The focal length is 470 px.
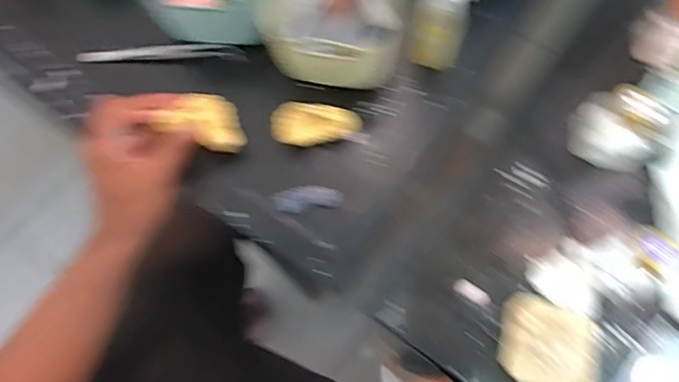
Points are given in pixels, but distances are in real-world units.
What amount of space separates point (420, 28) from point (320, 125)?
138 millimetres

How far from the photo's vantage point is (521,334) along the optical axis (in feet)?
1.151

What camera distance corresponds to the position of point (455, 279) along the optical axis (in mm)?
374

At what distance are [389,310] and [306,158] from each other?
192 mm

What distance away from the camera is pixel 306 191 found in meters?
0.468

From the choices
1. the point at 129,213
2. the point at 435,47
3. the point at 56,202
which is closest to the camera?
the point at 129,213

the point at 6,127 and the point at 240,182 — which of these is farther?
the point at 6,127

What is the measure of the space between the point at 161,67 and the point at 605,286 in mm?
487

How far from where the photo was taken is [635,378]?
33.9 cm

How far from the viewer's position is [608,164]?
388 millimetres

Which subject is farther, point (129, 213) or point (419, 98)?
point (419, 98)

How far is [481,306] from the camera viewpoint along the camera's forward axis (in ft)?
1.201

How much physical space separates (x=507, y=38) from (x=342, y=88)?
0.211 metres

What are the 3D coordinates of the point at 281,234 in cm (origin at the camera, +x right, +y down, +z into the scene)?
(-5.3, 4.3, 46.4)

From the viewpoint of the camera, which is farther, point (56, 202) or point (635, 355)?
point (56, 202)

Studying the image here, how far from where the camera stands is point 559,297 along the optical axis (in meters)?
0.368

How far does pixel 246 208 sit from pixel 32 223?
2.957 ft

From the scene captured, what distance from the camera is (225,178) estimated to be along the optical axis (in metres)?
0.515

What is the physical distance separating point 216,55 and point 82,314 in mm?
283

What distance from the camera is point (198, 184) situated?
0.510m

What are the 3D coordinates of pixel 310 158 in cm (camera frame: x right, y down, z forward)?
(-2.8, -3.3, 50.2)

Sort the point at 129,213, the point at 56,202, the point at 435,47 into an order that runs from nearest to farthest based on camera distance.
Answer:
1. the point at 129,213
2. the point at 435,47
3. the point at 56,202

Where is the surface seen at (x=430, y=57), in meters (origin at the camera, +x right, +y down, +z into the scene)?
(0.098, -0.140, 0.497)
